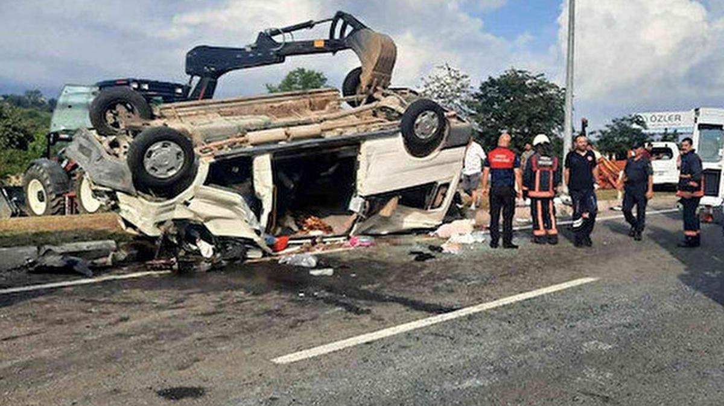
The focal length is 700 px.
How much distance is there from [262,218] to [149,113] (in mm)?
2170

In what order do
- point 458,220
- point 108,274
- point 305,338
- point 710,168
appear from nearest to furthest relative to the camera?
1. point 305,338
2. point 108,274
3. point 458,220
4. point 710,168

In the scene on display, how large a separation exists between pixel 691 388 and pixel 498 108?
22.5 metres

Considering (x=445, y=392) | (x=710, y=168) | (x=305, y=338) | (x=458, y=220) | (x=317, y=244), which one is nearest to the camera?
(x=445, y=392)

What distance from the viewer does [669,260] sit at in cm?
816

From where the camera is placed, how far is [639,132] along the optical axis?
2823cm

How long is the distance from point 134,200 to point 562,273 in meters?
4.68

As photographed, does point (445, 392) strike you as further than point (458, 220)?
No

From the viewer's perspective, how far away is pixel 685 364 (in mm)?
4316

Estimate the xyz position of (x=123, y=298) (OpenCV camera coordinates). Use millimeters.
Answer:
(-2046, 822, 6059)

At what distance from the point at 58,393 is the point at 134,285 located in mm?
2893

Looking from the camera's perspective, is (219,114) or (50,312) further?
(219,114)

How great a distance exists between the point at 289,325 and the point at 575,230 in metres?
5.33

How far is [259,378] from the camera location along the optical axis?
13.1 feet

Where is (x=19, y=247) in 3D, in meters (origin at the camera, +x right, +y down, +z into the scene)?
(-3.94, 0.51, 8.12)

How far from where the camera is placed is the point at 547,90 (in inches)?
998

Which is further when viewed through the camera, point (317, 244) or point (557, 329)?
point (317, 244)

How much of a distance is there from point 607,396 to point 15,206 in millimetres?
11540

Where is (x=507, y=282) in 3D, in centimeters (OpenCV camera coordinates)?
(139, 77, 676)

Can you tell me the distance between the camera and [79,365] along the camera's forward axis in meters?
4.22

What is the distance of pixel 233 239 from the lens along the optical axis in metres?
7.89

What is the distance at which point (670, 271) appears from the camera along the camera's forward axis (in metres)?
7.44

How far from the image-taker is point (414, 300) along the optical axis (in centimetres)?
597
